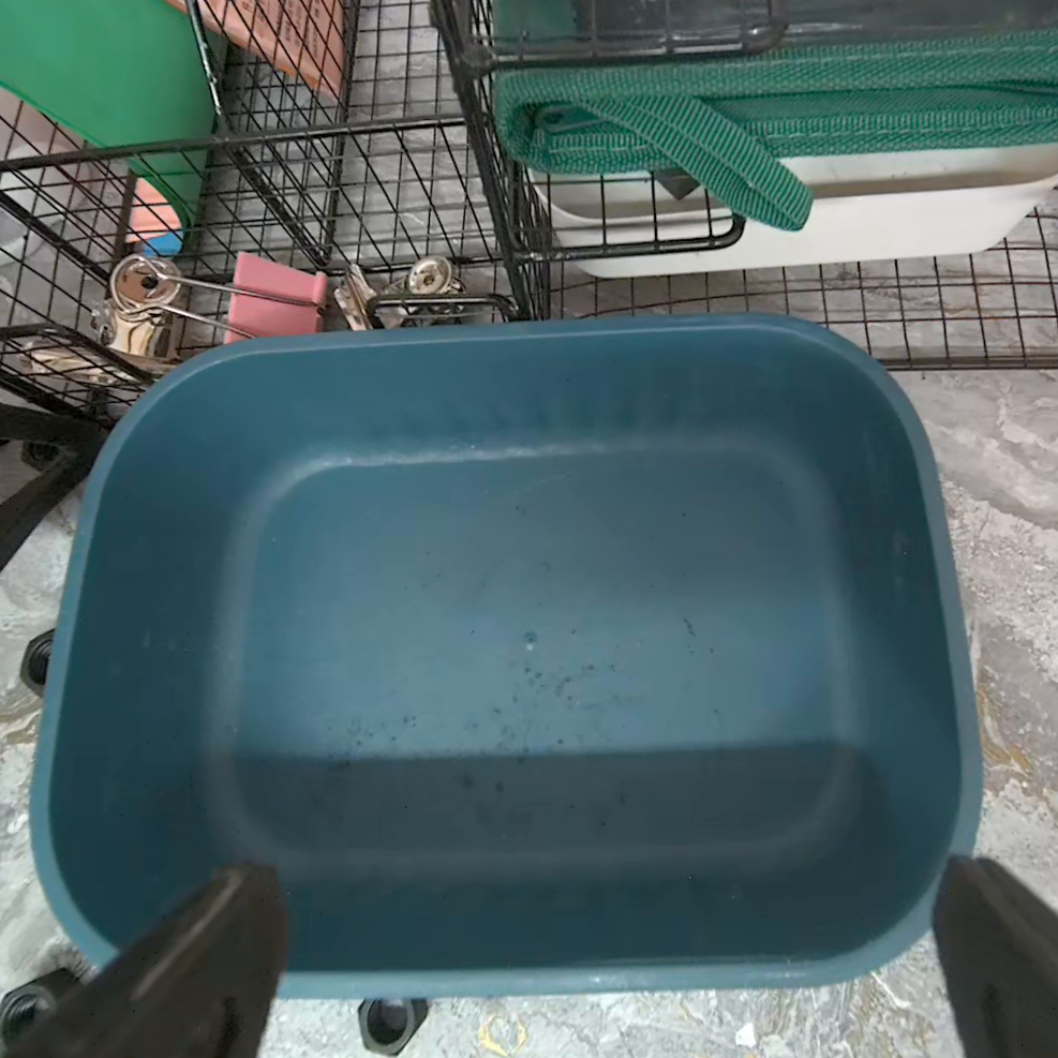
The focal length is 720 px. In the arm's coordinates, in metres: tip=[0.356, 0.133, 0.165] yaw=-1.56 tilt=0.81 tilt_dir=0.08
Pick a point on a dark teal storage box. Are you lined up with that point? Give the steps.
Dark teal storage box: pixel (509, 636)
Where the gripper would land if lowered straight down: (653, 814)
Gap right in the image ≈ -0.051 m
Gap up in the image ≈ 0.056 m
Image right, in the arm's axes = (cos(yaw), sin(yaw)) = (cos(-1.56), sin(-1.56)) = (0.011, -1.000)
Image up, in the arm's axes = (-sin(yaw), cos(yaw)) = (1.000, 0.011)
Move = gap right * image right + gap up * image up = -0.051 * (0.011, -1.000) + 0.056 * (1.000, 0.011) = (0.055, 0.052) m
New position = tip + move = (0.356, 0.133) + (0.055, 0.052) = (0.411, 0.185) m
Length of the move = sqrt(0.055^2 + 0.052^2) = 0.076 m
Lined up (within 0.02 m)? 0.076 >= 0.02, so no
